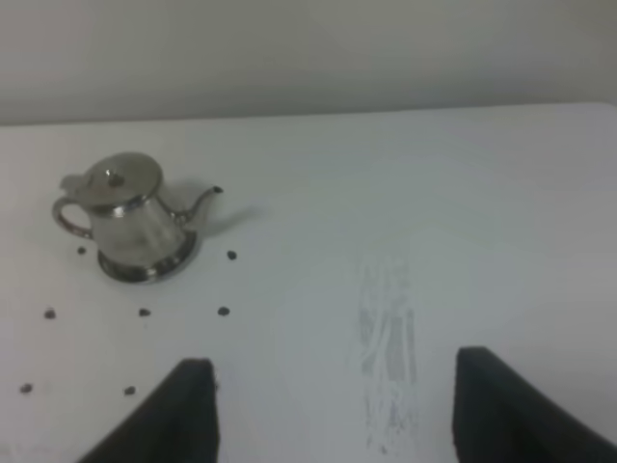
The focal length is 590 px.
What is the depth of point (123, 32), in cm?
64.8
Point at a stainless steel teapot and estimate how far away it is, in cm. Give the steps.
Pixel: (145, 238)
Endpoints: (60, 185), (194, 245)
Span in pixels = √((194 - 60)² + (245 - 185)²) = 147 px
True span ≈ 12.3 cm
Depth = focal length × true span / span in pixels = 590 × 12.3 / 147 = 49.4 cm
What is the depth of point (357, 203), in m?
0.574
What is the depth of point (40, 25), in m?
0.645
